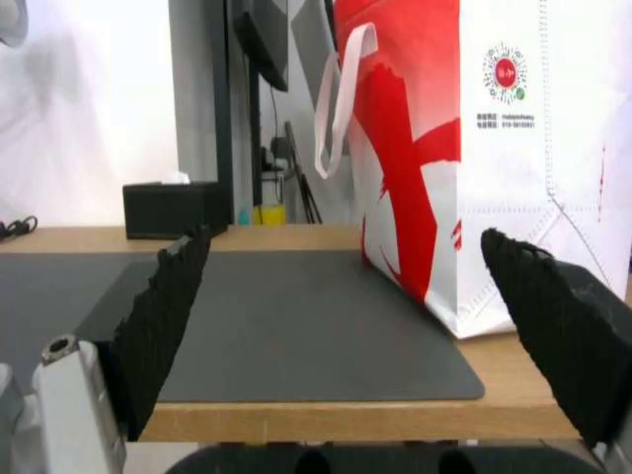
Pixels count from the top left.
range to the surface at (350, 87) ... 33.9cm.
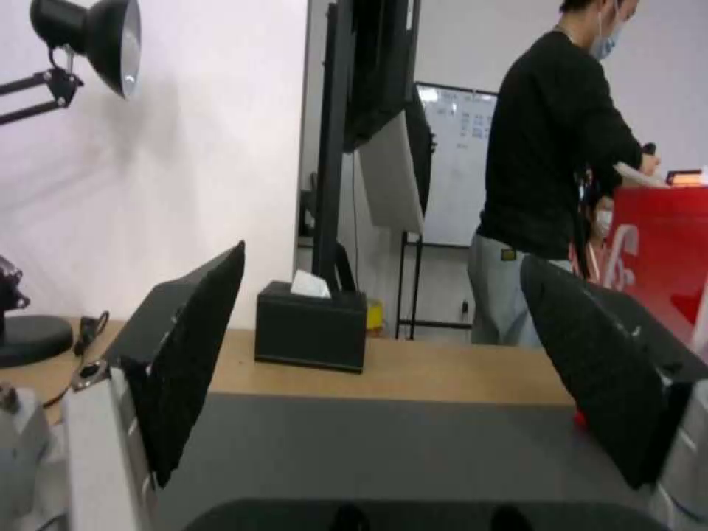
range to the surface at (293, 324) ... 64.0cm.
